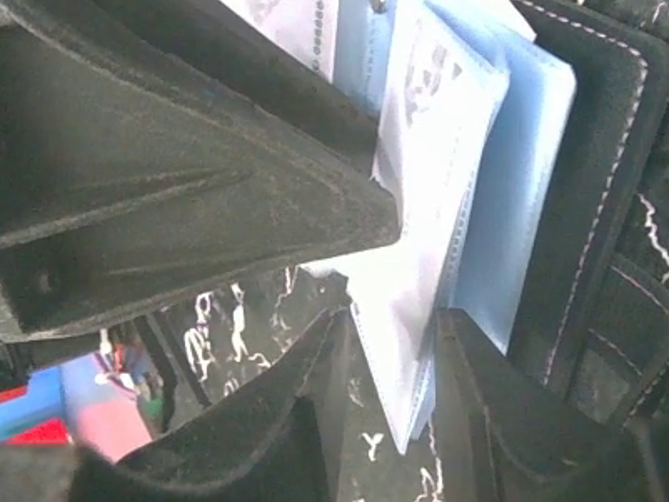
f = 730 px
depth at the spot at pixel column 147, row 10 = 15.9 cm.
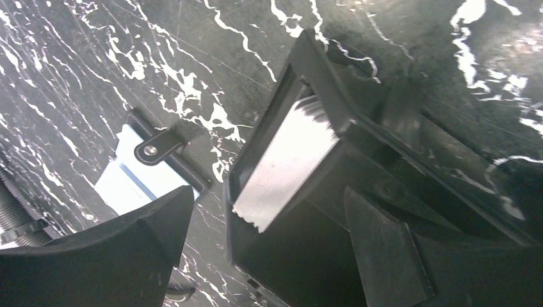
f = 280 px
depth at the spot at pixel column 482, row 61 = 12.7 cm.
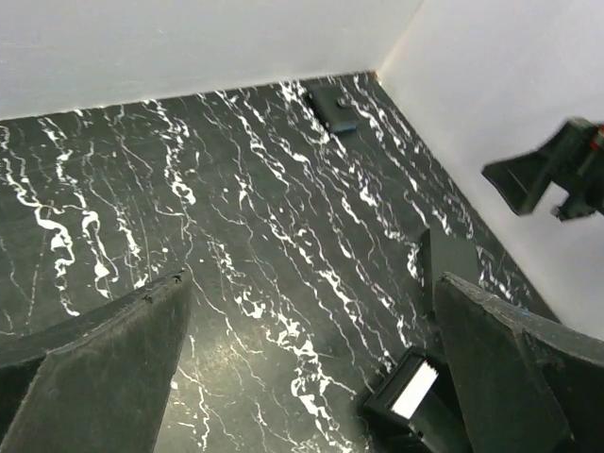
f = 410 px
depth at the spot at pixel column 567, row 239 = 73.4 cm.
